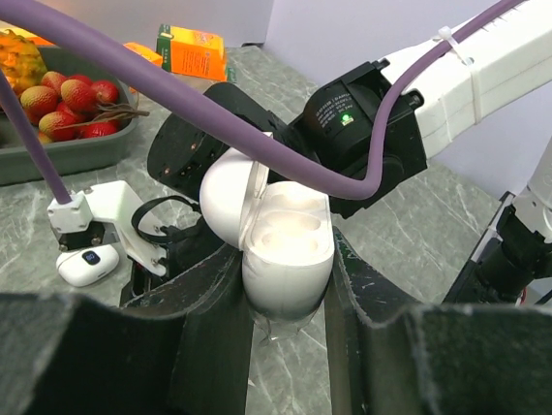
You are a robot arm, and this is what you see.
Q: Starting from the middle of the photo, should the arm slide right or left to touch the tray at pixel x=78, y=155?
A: left
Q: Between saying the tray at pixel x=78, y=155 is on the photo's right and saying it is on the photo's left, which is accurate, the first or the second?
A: the second
